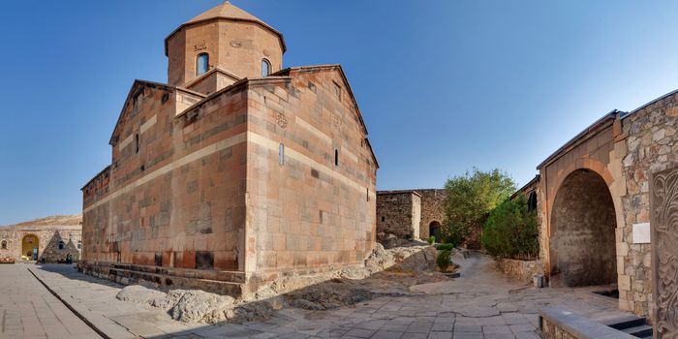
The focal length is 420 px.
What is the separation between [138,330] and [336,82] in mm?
8780

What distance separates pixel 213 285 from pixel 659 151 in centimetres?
813

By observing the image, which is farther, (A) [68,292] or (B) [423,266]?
(B) [423,266]

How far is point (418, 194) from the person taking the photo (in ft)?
83.4

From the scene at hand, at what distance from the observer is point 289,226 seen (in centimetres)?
948

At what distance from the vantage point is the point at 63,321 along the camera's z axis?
7.14 m

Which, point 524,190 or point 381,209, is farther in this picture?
point 381,209

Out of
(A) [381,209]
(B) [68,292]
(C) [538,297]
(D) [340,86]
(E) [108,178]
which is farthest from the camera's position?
(A) [381,209]

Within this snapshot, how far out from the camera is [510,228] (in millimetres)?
12750

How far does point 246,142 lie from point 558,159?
726cm

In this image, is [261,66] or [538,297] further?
[261,66]

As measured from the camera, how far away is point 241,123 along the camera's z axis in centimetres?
859

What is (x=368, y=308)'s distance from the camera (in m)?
8.46

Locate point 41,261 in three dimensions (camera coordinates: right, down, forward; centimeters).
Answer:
(-2369, 736, 3319)

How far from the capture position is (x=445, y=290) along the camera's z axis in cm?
1098

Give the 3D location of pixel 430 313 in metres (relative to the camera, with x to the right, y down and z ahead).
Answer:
(1.71, 2.69, 7.80)

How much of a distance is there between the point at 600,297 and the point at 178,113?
10.5 metres

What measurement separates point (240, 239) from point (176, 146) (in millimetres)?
3691

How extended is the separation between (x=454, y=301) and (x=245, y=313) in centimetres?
454

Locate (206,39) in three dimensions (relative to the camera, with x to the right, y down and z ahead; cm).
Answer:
(-468, -461, 1477)

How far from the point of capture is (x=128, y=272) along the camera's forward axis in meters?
12.4

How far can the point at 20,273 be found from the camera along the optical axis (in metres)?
18.6

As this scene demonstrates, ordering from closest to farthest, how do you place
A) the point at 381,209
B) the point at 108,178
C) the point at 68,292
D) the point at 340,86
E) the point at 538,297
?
the point at 538,297 < the point at 68,292 < the point at 340,86 < the point at 108,178 < the point at 381,209
